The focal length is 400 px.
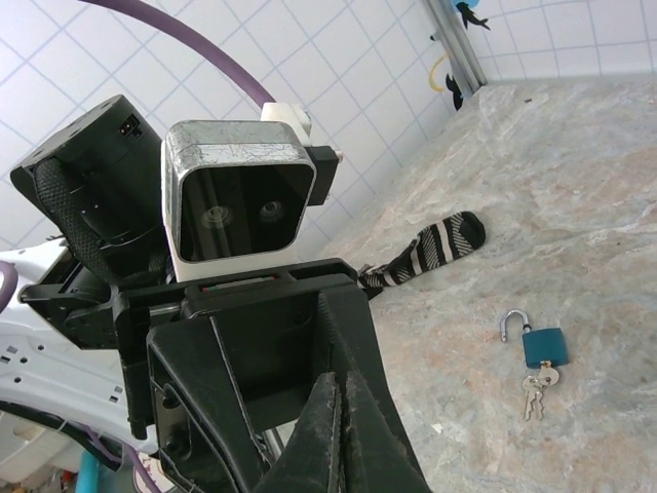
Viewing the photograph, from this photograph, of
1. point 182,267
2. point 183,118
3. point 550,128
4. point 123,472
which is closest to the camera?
point 182,267

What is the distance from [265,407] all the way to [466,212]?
18.91 inches

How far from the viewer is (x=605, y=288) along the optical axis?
40.5 cm

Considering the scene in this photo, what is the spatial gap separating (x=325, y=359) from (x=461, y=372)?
32.9 cm

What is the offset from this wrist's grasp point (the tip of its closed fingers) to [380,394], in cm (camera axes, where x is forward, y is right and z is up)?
(3.8, 1.4, -1.4)

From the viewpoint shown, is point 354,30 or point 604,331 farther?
point 354,30

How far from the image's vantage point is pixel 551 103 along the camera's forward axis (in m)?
0.650

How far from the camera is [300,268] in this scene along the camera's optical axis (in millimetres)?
177

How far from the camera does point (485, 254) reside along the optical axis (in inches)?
20.85

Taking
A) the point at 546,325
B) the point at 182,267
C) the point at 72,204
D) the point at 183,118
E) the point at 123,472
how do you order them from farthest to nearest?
the point at 123,472
the point at 183,118
the point at 546,325
the point at 72,204
the point at 182,267

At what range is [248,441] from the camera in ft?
0.366

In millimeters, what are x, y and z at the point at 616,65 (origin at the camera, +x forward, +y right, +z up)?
(615, 440, 281)

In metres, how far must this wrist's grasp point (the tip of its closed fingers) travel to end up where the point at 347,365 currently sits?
0.048

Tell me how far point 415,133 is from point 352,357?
31.06 inches

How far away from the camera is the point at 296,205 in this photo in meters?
0.142

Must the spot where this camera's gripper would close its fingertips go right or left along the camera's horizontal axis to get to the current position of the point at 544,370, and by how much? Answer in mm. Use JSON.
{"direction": "right", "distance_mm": 202}

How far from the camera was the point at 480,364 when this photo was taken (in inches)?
17.06

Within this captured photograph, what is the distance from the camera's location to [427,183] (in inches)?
28.12

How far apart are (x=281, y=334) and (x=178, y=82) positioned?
0.605m

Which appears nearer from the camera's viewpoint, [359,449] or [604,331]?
[359,449]

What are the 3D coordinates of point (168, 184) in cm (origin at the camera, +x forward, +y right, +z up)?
(12.5, -5.1, 2.0)

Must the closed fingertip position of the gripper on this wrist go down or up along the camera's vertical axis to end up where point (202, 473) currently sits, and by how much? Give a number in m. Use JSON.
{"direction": "down", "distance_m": 0.045}

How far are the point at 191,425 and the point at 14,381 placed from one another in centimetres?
33.8

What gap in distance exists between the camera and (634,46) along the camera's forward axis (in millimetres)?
576

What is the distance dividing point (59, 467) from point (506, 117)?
3.601ft

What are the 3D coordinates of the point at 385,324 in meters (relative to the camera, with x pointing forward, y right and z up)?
(0.555, 0.073, -0.106)

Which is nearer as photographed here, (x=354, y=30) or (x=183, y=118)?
(x=183, y=118)
